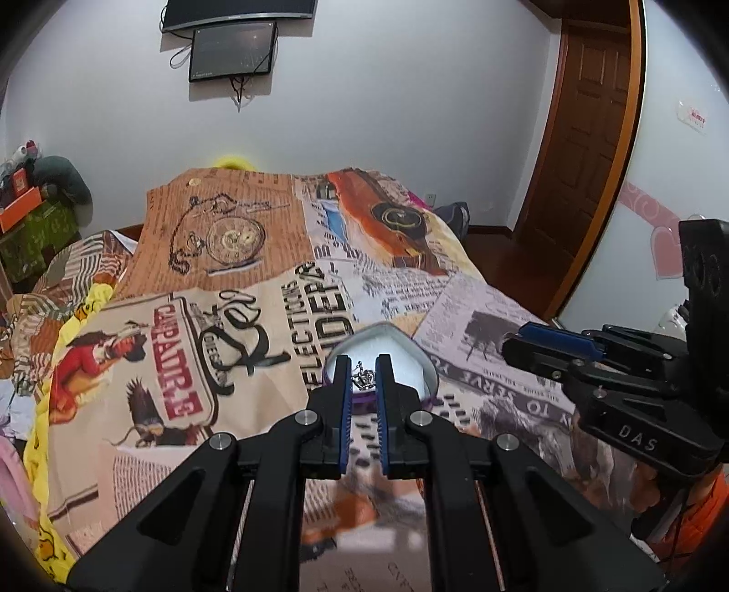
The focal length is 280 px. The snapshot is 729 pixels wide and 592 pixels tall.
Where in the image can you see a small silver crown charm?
(363,380)

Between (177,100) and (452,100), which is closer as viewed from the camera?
(177,100)

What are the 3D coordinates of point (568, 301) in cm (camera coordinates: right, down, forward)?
(96.0, 3.6, 106.7)

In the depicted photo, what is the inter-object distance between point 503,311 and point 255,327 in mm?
327

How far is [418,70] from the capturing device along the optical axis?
3.762 ft

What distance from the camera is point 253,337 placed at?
0.28 meters

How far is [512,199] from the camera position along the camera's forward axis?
196.2 centimetres

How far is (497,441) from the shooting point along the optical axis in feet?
0.21

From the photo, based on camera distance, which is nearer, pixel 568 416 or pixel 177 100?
pixel 568 416

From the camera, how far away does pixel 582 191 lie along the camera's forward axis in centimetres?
134.9

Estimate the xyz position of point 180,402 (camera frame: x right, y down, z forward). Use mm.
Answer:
(-178, 105, 211)

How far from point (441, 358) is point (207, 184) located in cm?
63.0

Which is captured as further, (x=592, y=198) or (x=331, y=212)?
(x=592, y=198)

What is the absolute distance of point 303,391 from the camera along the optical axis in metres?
0.23

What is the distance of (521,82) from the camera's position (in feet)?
4.25

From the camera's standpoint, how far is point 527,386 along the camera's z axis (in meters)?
0.26

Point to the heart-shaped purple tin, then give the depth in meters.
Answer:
(426, 371), 0.244 meters

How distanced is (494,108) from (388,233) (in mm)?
1510

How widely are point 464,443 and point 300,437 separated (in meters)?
0.05
